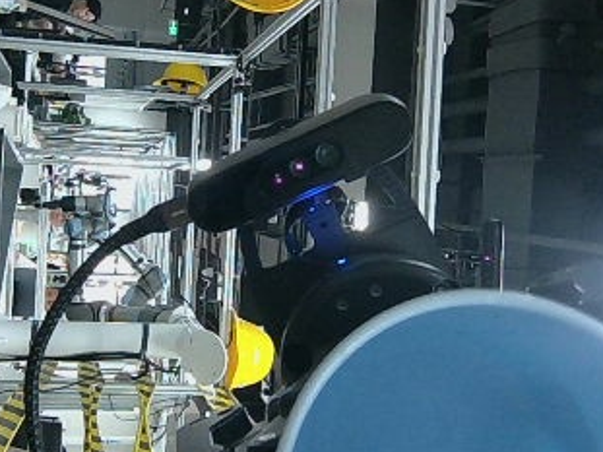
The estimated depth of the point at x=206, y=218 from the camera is 33.6 cm.
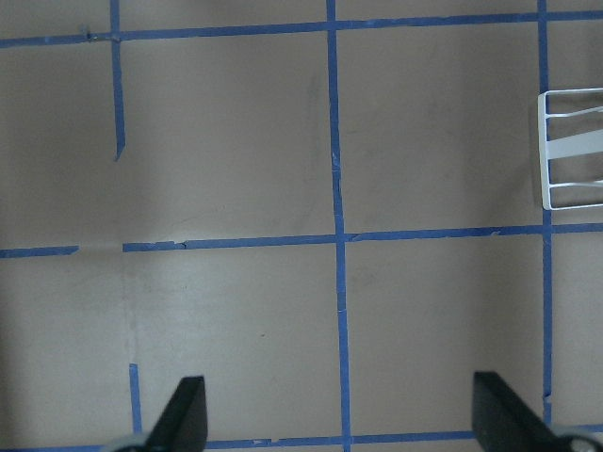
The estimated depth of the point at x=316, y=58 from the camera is 49.2 cm.
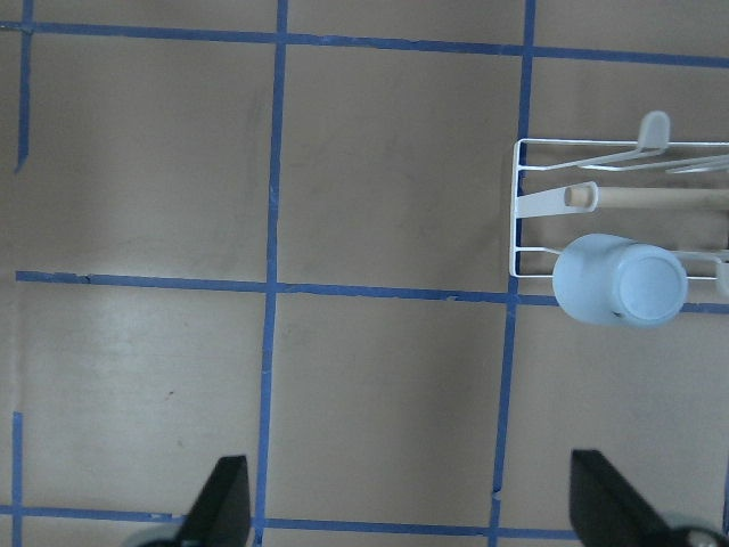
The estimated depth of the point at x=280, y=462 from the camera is 53.2 cm.
